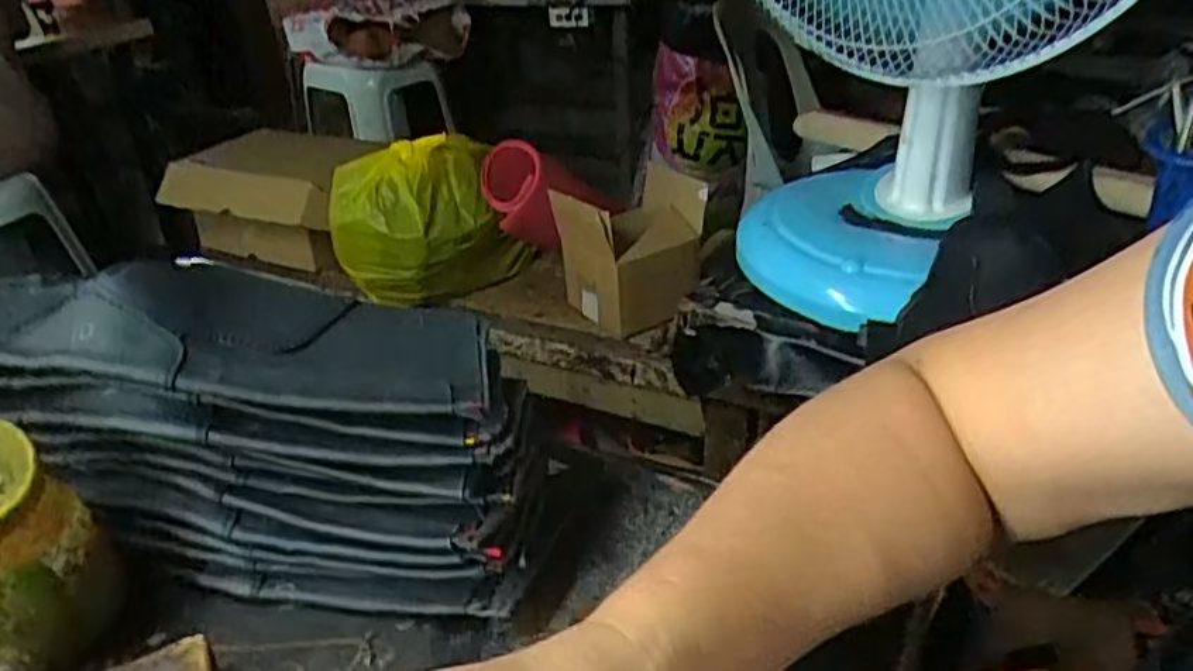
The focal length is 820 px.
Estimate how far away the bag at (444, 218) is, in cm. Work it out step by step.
Endpoints: (328, 216), (492, 147)
Actual size ≈ 24.1 cm
Apparent size = √((492 - 328)² + (216 - 147)²) = 178 px
Depth = focal length · actual size / apparent size = 820 · 24.1 / 178 = 111.0 cm
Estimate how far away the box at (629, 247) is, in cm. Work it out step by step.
Endpoints: (649, 163), (648, 329)
Actual size ≈ 21.3 cm
Apparent size = √((649 - 648)² + (329 - 163)²) = 166 px
Depth = focal length · actual size / apparent size = 820 · 21.3 / 166 = 105.2 cm
